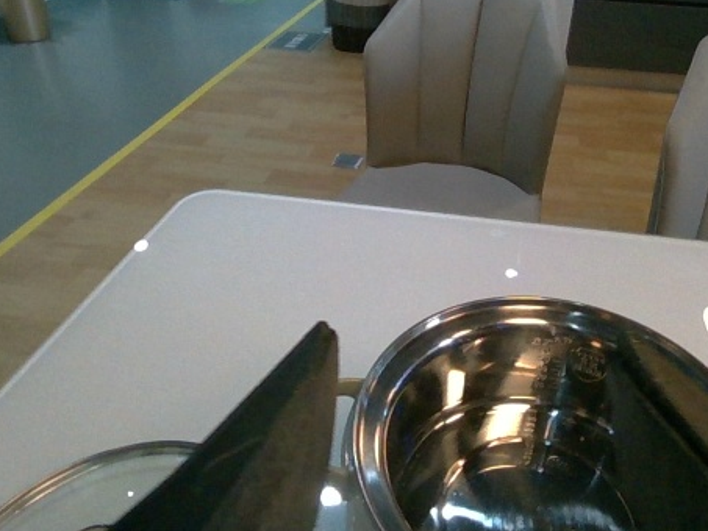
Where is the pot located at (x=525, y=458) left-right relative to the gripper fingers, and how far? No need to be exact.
Approximately 0.07 meters to the right.
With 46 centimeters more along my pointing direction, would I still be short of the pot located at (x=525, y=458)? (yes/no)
no
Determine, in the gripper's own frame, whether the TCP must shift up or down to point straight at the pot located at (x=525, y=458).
Move the gripper down.
